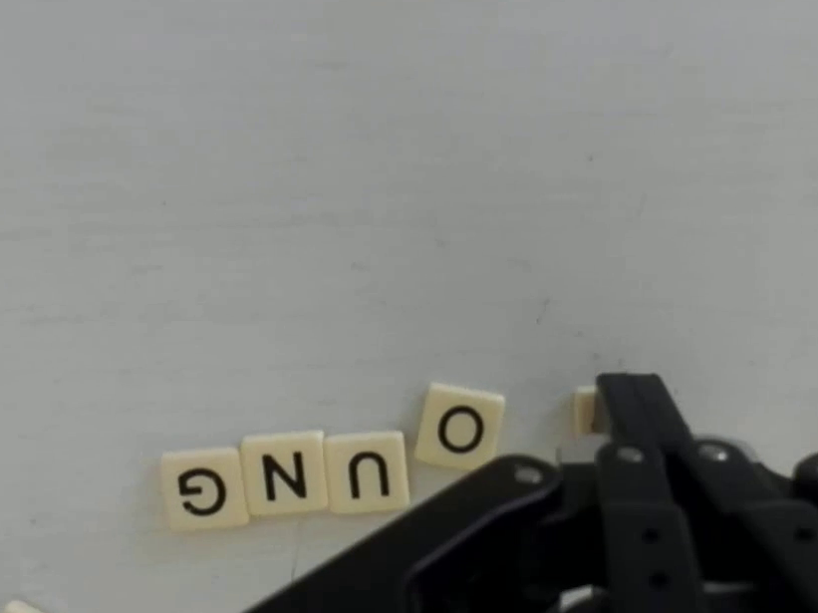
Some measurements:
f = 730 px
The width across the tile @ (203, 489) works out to 2 cm.
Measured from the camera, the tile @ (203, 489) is 17 cm away.
